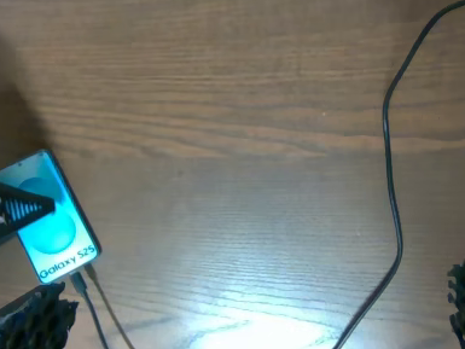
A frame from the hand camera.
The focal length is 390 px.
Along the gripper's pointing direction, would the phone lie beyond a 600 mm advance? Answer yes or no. No
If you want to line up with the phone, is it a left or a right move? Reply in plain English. For the phone, it's left.
